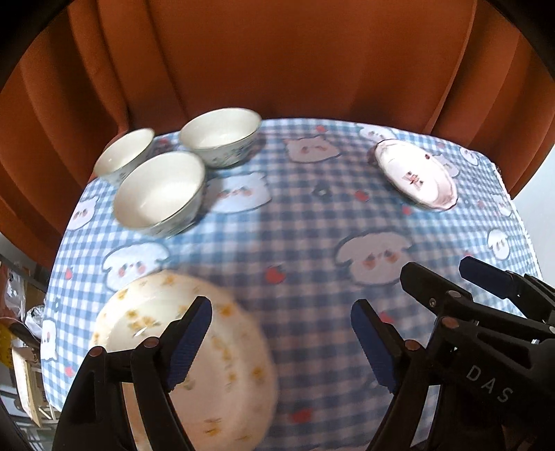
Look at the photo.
How far is it from the spot at column 128, row 242 over to the spot at column 242, row 290 in inches? roughly 7.5 inches
what is distance of the spot at column 293, row 85 to the camera
Answer in inches. roughly 13.3 inches
Tell me the distance from the viewpoint to the spot at column 330, row 257. Answer in inches. roughly 10.1 inches
